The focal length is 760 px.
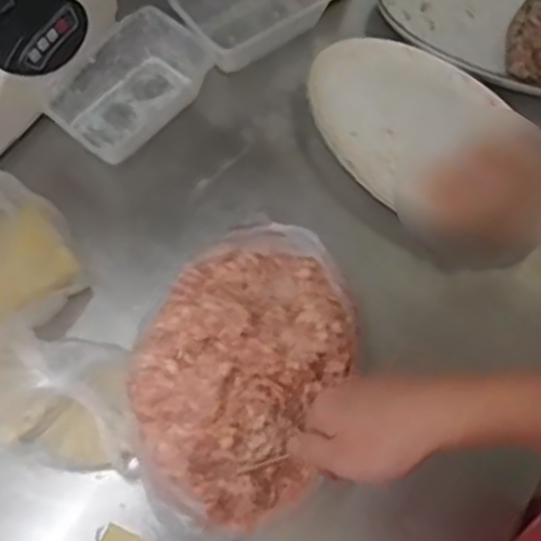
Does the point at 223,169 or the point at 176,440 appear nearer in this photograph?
the point at 176,440

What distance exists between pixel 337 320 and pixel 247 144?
0.791 feet

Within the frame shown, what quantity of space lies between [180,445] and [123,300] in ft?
0.596

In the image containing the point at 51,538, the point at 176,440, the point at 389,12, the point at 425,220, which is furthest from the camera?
the point at 389,12

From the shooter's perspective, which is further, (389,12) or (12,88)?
(389,12)

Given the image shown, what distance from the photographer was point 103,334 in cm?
69.4

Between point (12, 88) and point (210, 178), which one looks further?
point (210, 178)

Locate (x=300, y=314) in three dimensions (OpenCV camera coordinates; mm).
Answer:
(25, 36, 635)

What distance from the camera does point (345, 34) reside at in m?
0.843

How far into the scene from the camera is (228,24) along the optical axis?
81.8cm

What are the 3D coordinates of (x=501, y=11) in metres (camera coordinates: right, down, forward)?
(0.269, -0.301, 0.862)

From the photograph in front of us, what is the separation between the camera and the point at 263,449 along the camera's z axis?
1.935 ft

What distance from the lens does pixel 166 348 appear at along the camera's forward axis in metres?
0.597

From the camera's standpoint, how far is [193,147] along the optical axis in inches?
31.14

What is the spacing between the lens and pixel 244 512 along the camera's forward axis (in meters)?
0.598

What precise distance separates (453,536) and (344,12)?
22.24 inches

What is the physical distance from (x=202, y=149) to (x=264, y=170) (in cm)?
7.0

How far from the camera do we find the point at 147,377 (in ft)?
1.946

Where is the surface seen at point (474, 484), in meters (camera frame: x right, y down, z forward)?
(0.173, 0.180, 0.659)

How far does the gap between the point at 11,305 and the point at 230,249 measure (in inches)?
7.47

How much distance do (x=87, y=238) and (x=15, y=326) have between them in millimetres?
119

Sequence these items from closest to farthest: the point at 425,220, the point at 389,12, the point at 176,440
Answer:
the point at 176,440 < the point at 425,220 < the point at 389,12

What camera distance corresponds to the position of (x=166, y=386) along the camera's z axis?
1.942 ft
